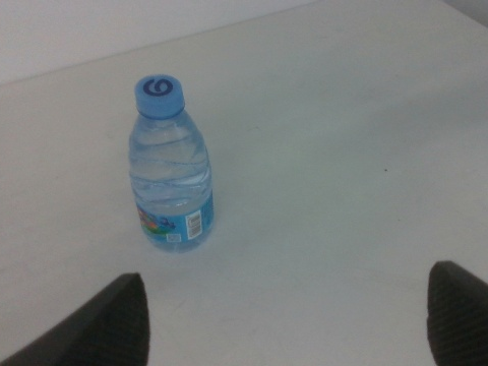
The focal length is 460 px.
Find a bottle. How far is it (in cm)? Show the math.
Position in the image: (168, 151)
Edge pixels: (130, 165), (209, 161)
Size in pixels = sqrt((209 - 130)^2 + (165 - 161)^2) = 79 px
True size ≈ 6.1 cm
Distance from the camera = focal length * true size / size in pixels = 460 * 6.1 / 79 = 35.5 cm
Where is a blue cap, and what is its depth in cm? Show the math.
Position in the image: (159, 89)
Edge pixels: (137, 99), (182, 94)
Size in pixels = sqrt((182 - 137)^2 + (99 - 94)^2) = 45 px
True size ≈ 3.0 cm
Distance from the camera = focal length * true size / size in pixels = 460 * 3.0 / 45 = 30.7 cm
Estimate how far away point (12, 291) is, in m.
0.394
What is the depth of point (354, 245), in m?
0.443
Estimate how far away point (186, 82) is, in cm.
62.9
